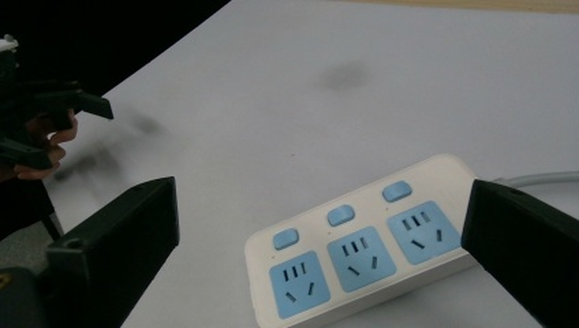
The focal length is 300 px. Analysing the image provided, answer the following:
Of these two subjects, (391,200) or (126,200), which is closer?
(126,200)

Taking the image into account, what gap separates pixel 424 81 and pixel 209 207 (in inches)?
9.85

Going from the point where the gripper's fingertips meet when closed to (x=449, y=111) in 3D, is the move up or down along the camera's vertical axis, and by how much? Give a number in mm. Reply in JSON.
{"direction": "up", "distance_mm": 54}

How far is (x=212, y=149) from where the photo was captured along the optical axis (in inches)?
13.70

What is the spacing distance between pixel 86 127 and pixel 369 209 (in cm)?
50.7

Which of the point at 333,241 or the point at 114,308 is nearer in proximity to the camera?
the point at 114,308

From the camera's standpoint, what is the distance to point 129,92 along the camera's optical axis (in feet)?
1.765

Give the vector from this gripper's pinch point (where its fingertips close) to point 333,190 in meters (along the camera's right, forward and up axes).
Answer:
(0.030, 0.144, -0.017)

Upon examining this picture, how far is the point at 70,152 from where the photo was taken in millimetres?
464

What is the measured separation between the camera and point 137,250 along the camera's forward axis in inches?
2.84

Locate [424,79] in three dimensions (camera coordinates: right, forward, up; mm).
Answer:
(138, 302, 85)

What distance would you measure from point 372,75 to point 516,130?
151 millimetres

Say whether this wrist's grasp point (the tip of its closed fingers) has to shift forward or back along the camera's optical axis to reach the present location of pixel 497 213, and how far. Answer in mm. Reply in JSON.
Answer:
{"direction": "back", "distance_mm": 35}

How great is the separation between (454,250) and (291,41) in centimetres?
37.2

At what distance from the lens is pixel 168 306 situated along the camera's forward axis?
0.791 feet

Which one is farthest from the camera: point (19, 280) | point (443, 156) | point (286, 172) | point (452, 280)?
point (286, 172)

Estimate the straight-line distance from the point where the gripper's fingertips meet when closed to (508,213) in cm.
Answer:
6.0

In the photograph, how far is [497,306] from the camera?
6.66 inches

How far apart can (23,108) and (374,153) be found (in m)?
0.381

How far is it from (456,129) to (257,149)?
19.1 centimetres

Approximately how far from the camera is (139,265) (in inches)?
2.86

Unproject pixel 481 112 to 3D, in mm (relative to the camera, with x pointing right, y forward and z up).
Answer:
(166, 255, 44)

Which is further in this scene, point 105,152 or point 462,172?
point 105,152

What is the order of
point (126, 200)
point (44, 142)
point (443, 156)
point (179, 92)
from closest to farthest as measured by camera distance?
1. point (126, 200)
2. point (443, 156)
3. point (44, 142)
4. point (179, 92)

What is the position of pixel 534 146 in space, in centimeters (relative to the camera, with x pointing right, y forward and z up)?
(18.3, 22.0, 1.3)

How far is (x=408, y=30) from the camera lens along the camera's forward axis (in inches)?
14.20

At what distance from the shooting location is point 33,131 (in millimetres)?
363
